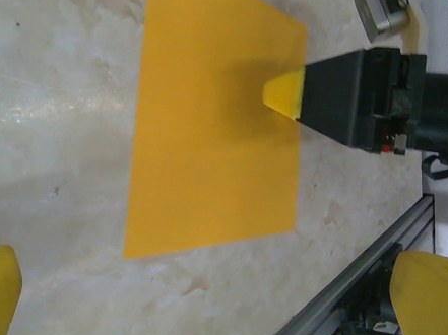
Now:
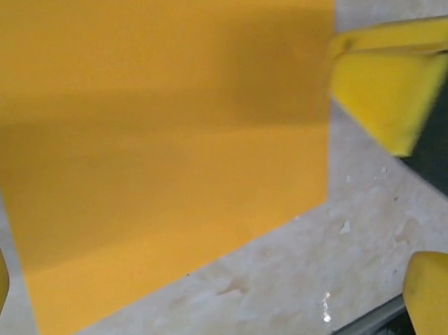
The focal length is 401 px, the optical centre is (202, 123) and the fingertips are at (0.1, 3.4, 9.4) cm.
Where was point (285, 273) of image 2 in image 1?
[237, 266]
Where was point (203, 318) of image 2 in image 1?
[176, 320]
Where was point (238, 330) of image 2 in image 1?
[208, 328]
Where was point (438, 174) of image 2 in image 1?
[311, 124]
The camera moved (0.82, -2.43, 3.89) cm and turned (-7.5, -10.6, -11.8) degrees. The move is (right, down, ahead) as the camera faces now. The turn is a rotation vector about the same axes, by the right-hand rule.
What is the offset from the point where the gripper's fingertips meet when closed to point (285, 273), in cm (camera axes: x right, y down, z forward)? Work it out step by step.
Same point in image 1: (237, 266)
Lens distortion: small
With the camera's turn undone = (237, 266) rotated by (7.5, 10.6, 11.8) degrees = (286, 224)
Shift in y = 224 − 273 = -49 px
Pixels from centre = 224 − 123 = 101 px
Depth = (focal length × move down − pixels from centre × move ahead) ÷ shift = (401 × (-2.43) − 101 × 3.89) ÷ (-49) = (-974.43 − 392.89) ÷ (-49) = -1367.32 ÷ (-49) = 27.9 cm
Right of the camera ≈ 5.9 cm
Down from the camera ≈ 10.6 cm
From the fingertips = (right, down, depth) − fingertips = (5.9, 10.6, 27.9) − (0.1, 3.4, 9.4) = (5.8, 7.2, 18.5) cm
Between the fingers? no
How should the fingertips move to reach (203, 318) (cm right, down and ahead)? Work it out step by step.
Same point in image 1: (176, 320)
Lens distortion: small
With the camera's turn undone = (176, 320) rotated by (7.5, 10.6, 11.8) degrees = (217, 257)
Shift in y = 257 − 318 = -61 px
Pixels from centre = 257 − 123 = 134 px
Depth = (focal length × move down − pixels from centre × move ahead) ÷ shift = (401 × (-2.43) − 134 × 3.89) ÷ (-61) = (-974.43 − 521.26) ÷ (-61) = -1495.69 ÷ (-61) = 24.5 cm
Right of the camera = (x − centre x) × depth ÷ focal length = (203 − 202) × 24.5 ÷ 401 = 0.1 cm
Down from the camera = (y − centre y) × depth ÷ focal length = (318 − 123) × 24.5 ÷ 401 = 11.9 cm
From the fingertips = (right, down, depth) − fingertips = (0.1, 11.9, 24.5) − (0.1, 3.4, 9.4) = (0.0, 8.5, 15.1) cm
Between the fingers? no
